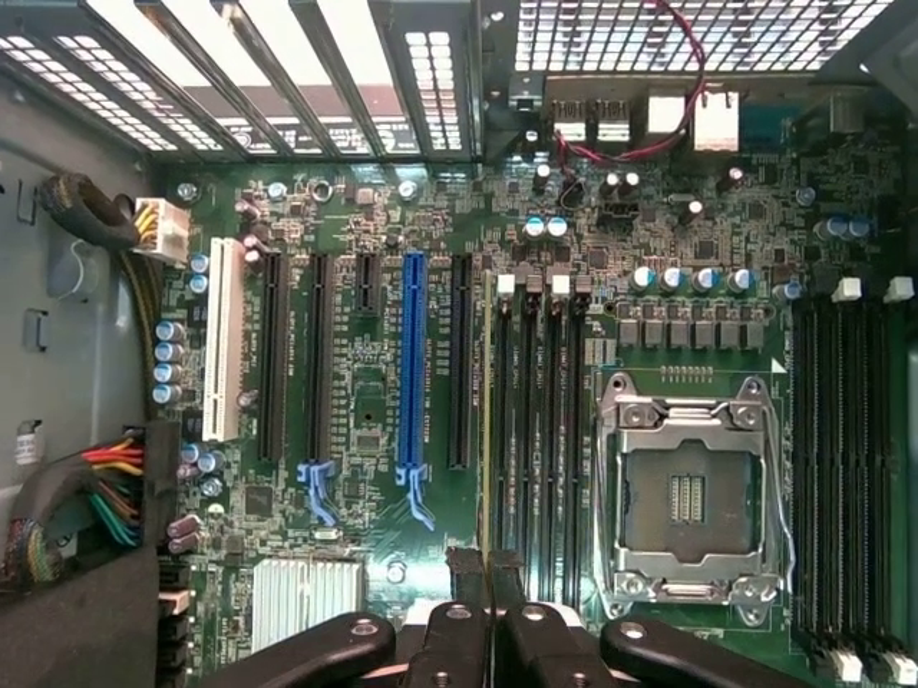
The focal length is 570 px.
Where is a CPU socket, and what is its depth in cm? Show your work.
Location: (690, 526)
Edge pixels: (690, 602), (697, 398)
Apparent size = sqrt((697 - 690)**2 + (602 - 398)**2) = 204 px
Physical size ~ 8.3 cm
Distance = focal length * physical size / apparent size = 570 * 8.3 / 204 = 23.2 cm
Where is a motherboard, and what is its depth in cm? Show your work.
Location: (531, 357)
Edge pixels: (157, 399), (796, 399)
Apparent size = 796 - 157 = 639 px
Physical size ~ 27.1 cm
Distance = focal length * physical size / apparent size = 570 * 27.1 / 639 = 24.2 cm
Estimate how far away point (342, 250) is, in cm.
24.8
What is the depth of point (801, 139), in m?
0.24
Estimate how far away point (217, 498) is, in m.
0.25
